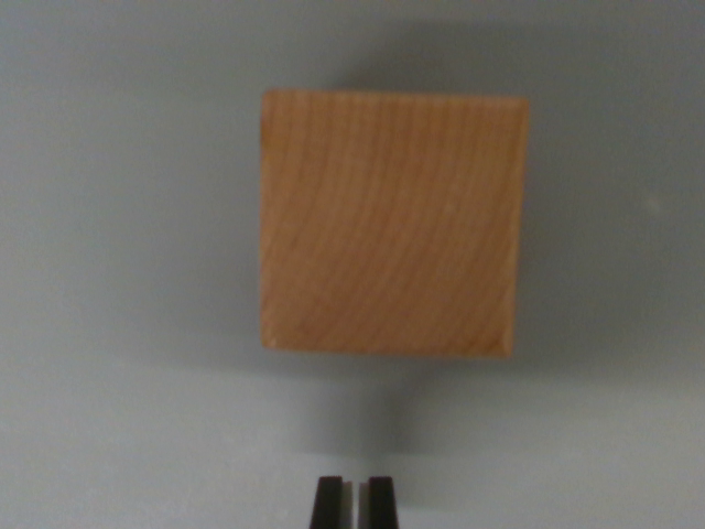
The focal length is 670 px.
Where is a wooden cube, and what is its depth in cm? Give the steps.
Location: (392, 190)
Edge pixels: (387, 352), (395, 93)
Apparent size = √((395 - 387)² + (352 - 93)²) = 259 px
Actual size ≈ 4.3 cm
Distance from the camera = focal length · actual size / apparent size = 670 · 4.3 / 259 = 11.1 cm
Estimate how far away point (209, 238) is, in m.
0.154
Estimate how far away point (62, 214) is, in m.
0.154
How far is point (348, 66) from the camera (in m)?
0.150
